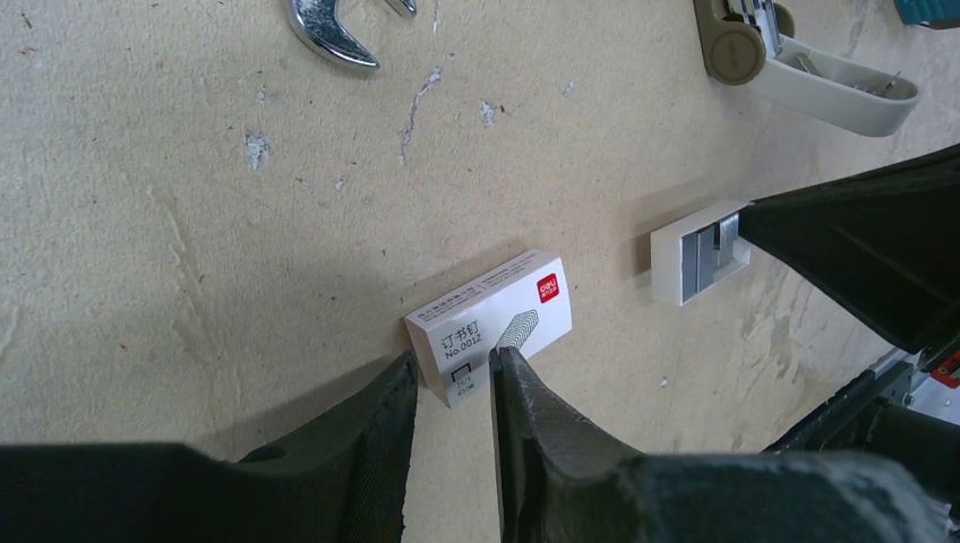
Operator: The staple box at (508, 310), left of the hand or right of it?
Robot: right
